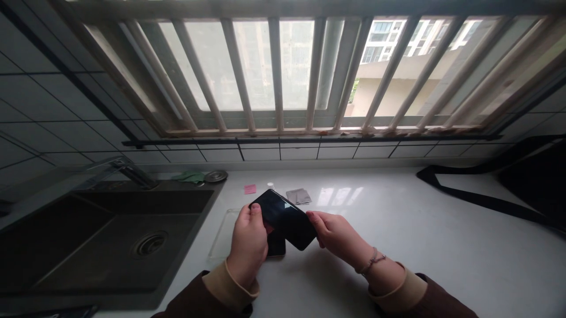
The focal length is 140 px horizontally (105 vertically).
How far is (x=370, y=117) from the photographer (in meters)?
0.471

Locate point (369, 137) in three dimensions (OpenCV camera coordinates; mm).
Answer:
(299, -107, 512)

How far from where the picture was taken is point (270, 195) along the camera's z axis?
1.152 feet

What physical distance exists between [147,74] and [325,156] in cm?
68.2

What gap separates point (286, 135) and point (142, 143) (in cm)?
50.7

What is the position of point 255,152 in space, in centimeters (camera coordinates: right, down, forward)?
(-12.6, -4.0, 56.0)

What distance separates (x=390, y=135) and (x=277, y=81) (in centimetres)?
44.9

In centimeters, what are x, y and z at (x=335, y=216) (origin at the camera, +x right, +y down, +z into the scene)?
(9.9, 15.8, 29.3)

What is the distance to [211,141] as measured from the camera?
1.685 feet

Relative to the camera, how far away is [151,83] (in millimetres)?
444

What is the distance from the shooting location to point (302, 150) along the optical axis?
0.549 m

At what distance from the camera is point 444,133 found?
0.506 metres

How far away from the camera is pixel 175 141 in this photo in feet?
1.677

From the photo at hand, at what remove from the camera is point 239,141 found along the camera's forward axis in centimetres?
51.5

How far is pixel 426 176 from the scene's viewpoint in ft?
1.789
